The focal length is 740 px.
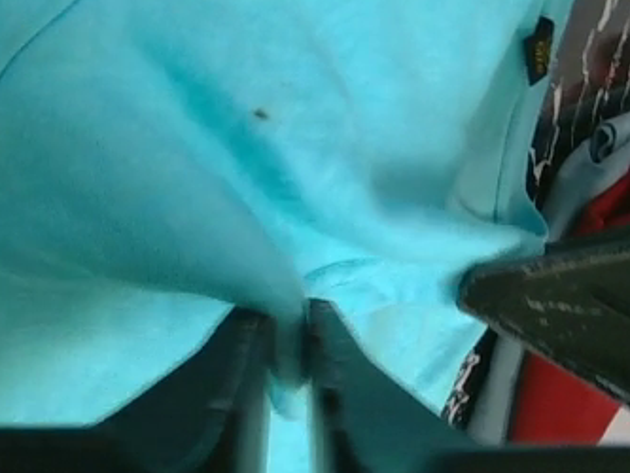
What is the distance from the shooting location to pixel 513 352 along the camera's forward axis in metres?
0.352

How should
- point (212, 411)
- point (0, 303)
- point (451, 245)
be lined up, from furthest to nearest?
point (451, 245) > point (0, 303) > point (212, 411)

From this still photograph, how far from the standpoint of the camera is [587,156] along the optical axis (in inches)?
12.46

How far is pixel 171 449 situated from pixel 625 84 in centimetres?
33.2

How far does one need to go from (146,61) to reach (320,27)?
42 mm

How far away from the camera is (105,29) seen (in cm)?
11.1

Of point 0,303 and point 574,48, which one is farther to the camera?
point 574,48

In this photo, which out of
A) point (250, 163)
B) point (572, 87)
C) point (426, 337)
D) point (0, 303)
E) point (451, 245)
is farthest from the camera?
point (572, 87)

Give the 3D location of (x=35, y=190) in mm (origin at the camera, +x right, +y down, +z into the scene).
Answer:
(-44, -7, 115)

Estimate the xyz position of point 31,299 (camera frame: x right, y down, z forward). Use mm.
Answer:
(-51, 11, 131)

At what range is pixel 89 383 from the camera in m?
0.152

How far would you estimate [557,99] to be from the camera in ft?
0.950

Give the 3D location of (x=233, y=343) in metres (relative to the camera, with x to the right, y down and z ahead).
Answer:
(-0.012, 0.016, 0.113)

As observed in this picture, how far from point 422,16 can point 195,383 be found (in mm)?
115

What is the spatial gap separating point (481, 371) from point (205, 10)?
0.280 m

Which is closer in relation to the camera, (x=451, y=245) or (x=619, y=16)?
(x=451, y=245)

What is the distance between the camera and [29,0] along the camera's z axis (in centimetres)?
10.0

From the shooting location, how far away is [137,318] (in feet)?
0.505

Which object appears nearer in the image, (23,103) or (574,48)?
(23,103)

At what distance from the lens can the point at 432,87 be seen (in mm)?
194

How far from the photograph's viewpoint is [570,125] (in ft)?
1.030

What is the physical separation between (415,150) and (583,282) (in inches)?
2.44

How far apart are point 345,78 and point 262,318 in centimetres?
5.8
